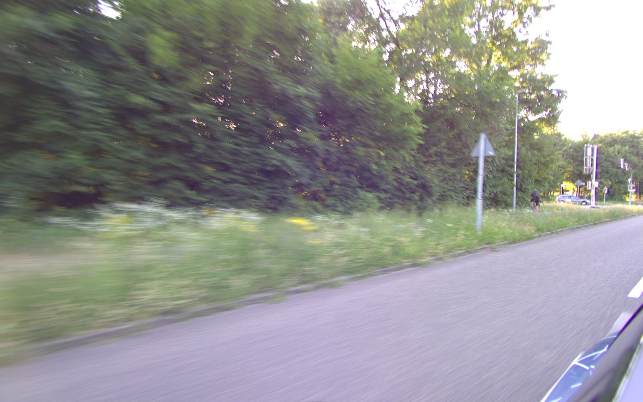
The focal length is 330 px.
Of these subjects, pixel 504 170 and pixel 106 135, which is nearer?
pixel 106 135

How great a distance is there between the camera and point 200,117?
29.2ft

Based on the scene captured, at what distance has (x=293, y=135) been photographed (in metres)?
11.9

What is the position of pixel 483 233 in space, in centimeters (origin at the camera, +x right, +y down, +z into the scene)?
(509, 109, 1019)

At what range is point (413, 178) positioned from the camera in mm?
15622

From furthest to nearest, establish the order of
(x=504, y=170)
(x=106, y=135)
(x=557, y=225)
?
1. (x=504, y=170)
2. (x=557, y=225)
3. (x=106, y=135)

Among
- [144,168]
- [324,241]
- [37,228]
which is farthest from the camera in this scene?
[144,168]

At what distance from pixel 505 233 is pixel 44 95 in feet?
44.7

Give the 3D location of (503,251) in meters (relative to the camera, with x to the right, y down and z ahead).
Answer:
(5.24, 1.45, 9.34)

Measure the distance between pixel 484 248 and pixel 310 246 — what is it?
5748mm

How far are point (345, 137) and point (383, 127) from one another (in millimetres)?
1749

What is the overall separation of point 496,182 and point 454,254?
19.6m

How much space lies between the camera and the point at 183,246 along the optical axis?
4.67m

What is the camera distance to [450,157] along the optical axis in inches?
786

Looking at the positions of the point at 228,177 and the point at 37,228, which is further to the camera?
the point at 228,177

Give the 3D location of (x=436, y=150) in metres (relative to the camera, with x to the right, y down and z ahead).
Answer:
(6.47, -2.43, 17.98)

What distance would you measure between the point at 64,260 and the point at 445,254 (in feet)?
24.5

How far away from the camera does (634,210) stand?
26.7 meters

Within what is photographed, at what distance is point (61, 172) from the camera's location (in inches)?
332

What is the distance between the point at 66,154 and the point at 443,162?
18.6 m

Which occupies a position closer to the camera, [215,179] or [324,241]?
[324,241]

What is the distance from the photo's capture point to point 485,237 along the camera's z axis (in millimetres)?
10233

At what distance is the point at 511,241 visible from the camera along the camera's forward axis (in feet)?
35.7
